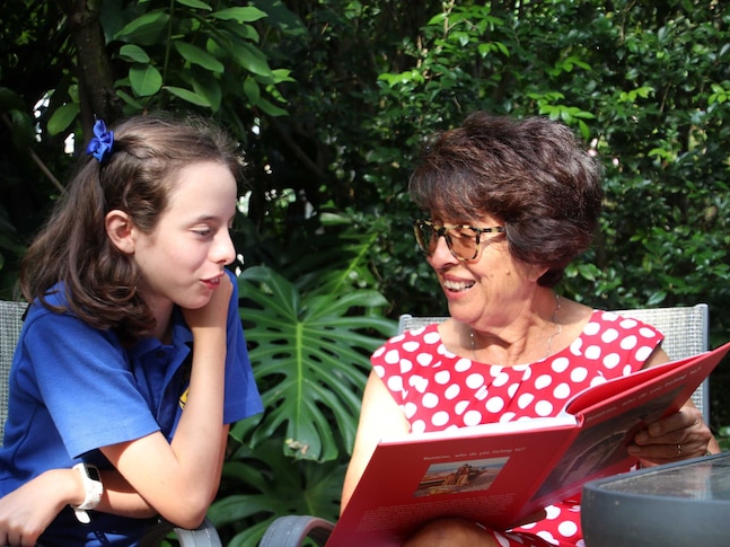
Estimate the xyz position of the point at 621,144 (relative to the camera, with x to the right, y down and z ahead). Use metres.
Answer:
(0.92, -0.46, 3.71)

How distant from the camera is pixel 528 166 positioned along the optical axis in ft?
6.79

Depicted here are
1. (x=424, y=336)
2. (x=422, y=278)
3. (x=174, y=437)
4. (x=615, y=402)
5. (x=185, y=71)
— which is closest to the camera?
(x=615, y=402)

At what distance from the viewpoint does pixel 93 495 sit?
5.58 feet

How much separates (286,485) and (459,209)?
1.61 meters

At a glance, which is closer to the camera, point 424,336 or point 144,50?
point 424,336

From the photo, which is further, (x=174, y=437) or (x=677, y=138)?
(x=677, y=138)

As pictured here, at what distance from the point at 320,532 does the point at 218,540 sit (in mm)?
883

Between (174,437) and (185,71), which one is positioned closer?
(174,437)

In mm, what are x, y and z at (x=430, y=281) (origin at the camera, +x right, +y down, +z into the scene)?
(238, 29, 3758)

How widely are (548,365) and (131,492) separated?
2.83ft

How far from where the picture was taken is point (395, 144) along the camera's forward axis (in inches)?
153

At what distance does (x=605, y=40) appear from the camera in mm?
3689

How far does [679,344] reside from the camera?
7.88 feet

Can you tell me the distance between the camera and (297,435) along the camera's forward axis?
2.96 metres

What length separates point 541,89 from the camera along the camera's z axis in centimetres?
366

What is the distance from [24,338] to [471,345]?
3.06 feet

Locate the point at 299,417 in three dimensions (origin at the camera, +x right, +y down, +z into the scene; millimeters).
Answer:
(-193, 425, 3026)

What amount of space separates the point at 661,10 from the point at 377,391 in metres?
2.34

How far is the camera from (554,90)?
3.76 meters

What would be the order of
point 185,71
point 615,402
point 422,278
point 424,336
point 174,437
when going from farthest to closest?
point 422,278
point 185,71
point 424,336
point 174,437
point 615,402

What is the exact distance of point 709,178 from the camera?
3605 millimetres

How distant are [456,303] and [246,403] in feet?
1.54
